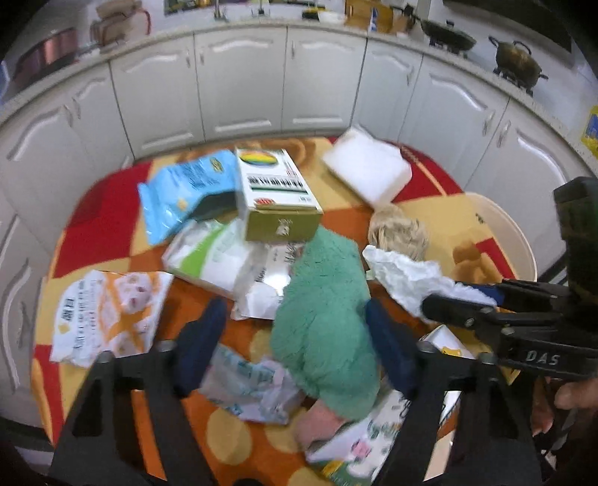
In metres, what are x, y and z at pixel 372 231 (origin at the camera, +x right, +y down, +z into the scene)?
(0.061, -0.010, 0.176)

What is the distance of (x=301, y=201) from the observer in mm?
152

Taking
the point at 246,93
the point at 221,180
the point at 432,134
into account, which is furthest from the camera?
the point at 246,93

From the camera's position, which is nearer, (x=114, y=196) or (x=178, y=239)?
(x=178, y=239)

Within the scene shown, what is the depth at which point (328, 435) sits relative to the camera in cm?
8.7

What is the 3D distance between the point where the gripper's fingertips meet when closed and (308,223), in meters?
0.055

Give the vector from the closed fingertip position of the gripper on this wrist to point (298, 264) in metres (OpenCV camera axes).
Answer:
(0.002, -0.022, 0.024)

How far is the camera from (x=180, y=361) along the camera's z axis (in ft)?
0.214

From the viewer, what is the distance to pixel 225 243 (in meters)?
0.152

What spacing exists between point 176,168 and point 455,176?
0.943m

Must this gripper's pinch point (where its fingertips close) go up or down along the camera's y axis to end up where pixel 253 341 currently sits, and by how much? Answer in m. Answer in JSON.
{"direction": "down", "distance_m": 0.032}

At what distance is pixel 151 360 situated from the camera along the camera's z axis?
61mm

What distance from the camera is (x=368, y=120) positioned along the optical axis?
3.856ft

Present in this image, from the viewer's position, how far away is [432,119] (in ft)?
2.426

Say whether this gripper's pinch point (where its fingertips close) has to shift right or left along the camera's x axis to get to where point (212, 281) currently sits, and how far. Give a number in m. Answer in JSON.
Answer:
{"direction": "left", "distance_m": 0.054}

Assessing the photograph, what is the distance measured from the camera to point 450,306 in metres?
0.116

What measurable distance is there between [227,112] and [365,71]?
2.735ft

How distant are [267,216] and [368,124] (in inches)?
52.73

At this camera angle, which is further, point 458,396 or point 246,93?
point 246,93

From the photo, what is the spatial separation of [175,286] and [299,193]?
4.83 inches

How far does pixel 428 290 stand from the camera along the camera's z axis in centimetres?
12.9

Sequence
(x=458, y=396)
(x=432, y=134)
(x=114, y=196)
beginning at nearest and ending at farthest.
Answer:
(x=458, y=396) → (x=114, y=196) → (x=432, y=134)

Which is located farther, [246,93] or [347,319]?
[246,93]

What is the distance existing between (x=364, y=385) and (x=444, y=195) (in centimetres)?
28.7

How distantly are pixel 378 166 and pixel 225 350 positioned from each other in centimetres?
21.0

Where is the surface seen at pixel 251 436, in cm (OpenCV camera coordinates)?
(-2.8, 12.1, 10.6)

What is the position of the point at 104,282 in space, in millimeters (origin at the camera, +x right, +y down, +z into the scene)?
(-148, 29, 130)
